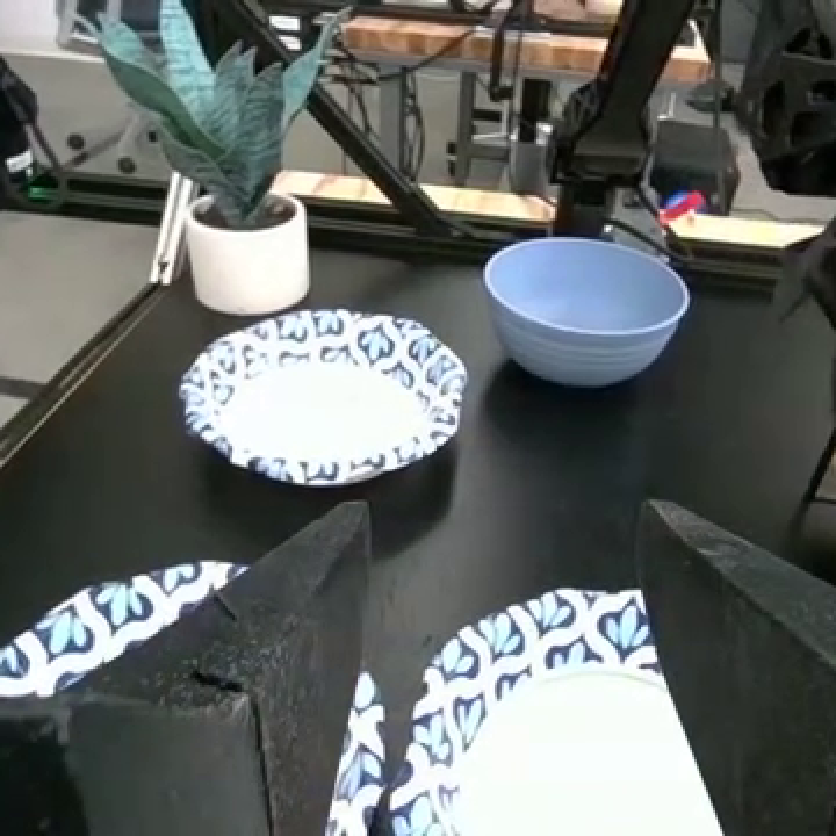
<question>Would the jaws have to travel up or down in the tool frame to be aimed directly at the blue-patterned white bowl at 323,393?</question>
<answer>Down</answer>
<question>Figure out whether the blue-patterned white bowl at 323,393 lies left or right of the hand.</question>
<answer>Left</answer>
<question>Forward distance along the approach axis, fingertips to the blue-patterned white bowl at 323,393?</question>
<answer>42.1 centimeters</answer>
